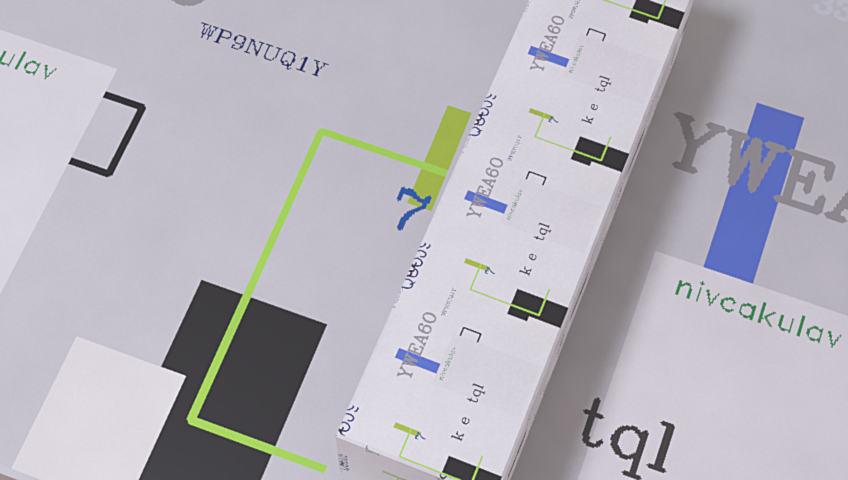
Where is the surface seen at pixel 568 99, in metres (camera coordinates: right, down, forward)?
(0.042, -0.040, 0.459)

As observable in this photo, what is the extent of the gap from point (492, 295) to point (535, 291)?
0.039 feet

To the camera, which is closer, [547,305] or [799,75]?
[547,305]

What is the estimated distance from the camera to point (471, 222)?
0.442m

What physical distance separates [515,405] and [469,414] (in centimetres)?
1.2

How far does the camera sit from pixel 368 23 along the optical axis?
516mm

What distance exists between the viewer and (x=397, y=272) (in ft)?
1.577

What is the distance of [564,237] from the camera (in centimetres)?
44.1

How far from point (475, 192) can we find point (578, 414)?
0.239ft

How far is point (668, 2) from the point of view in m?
0.472

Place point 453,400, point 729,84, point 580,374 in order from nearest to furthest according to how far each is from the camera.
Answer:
point 453,400, point 580,374, point 729,84

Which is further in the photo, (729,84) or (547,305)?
(729,84)

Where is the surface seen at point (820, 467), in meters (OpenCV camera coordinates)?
(0.114, 0.065, 0.457)

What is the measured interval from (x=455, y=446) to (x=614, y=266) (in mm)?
95

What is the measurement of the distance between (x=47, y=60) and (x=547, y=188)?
17.2 centimetres

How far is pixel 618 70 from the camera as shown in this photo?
1.518 ft

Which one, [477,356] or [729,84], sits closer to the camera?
[477,356]

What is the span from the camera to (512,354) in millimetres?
426

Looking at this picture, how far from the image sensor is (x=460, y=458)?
0.414 meters

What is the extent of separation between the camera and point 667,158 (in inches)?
19.59

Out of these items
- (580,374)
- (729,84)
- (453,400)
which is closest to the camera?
(453,400)

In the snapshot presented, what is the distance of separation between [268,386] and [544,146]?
0.106 meters

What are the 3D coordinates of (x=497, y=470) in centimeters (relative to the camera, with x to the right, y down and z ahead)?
(1.9, 6.0, 41.3)
